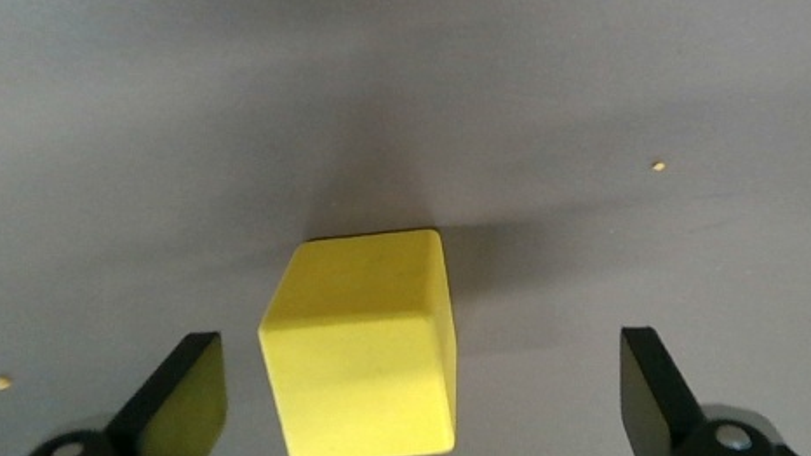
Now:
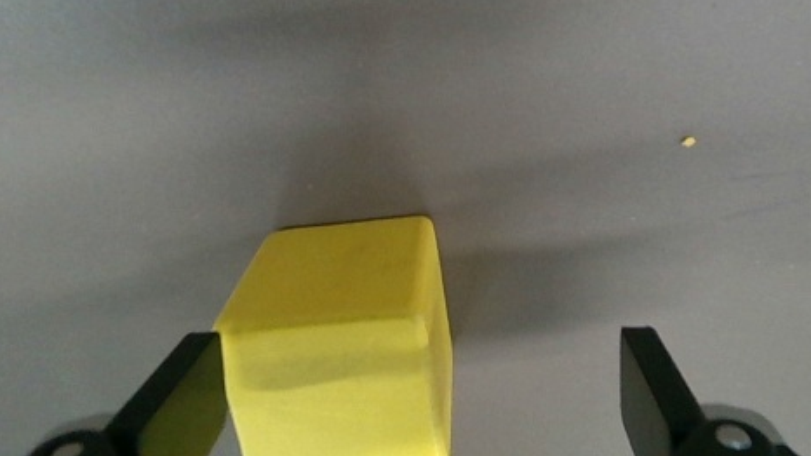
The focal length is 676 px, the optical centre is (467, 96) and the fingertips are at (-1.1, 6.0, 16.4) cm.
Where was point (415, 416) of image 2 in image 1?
[426, 399]
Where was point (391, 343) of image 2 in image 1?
[407, 339]
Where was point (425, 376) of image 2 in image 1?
[435, 365]
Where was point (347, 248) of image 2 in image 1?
[367, 257]
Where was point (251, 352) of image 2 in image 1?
[289, 346]
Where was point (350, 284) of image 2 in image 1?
[371, 289]
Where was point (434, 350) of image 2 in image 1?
[442, 344]
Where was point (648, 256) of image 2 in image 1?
[625, 262]
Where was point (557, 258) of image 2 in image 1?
[548, 262]
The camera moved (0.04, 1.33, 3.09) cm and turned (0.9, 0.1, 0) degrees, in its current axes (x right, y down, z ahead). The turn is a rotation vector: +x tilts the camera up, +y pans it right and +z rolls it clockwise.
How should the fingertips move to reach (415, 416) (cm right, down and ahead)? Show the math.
In image 1: (426, 399)
Lens distortion: small
With the camera's turn undone = (426, 399) rotated by (-0.9, -0.1, 0) degrees = (425, 412)
Disparity in x = 425 - 415 = 10 px
Pixels from centre = 425 - 467 = -42 px
Depth = (focal length × move right - pixels from centre × move ahead) / disparity = (676 × 0.04 - (-42) × 3.09) / 10 = (27.04 - (-129.78)) / 10 = 156.82 / 10 = 15.7 cm
Right of the camera = (x - centre x) × depth / focal length = (415 - 467) × 15.7 / 676 = -1.2 cm
Down from the camera = (y - centre y) × depth / focal length = (416 - 96) × 15.7 / 676 = 7.4 cm
Offset = (right, down, depth) - fingertips = (-1.2, 7.4, 15.7) - (-1.1, 6.0, 16.4) = (-0.1, 1.4, -0.7) cm
Between the fingers? maybe
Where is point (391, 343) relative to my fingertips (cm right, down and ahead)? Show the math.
In image 1: (407, 339)
Lens distortion: small
With the camera's turn undone = (407, 339) rotated by (-0.9, -0.1, 0) degrees = (405, 351)
Disparity in x = 405 - 391 = 14 px
Pixels from centre = 405 - 467 = -62 px
Depth = (focal length × move right - pixels from centre × move ahead) / disparity = (676 × 0.04 - (-62) × 3.09) / 14 = (27.04 - (-191.58)) / 14 = 218.62 / 14 = 15.6 cm
Right of the camera = (x - centre x) × depth / focal length = (391 - 467) × 15.6 / 676 = -1.8 cm
Down from the camera = (y - centre y) × depth / focal length = (343 - 96) × 15.6 / 676 = 5.7 cm
Offset = (right, down, depth) - fingertips = (-1.8, 5.7, 15.6) - (-1.1, 6.0, 16.4) = (-0.7, -0.3, -0.8) cm
Between the fingers? yes
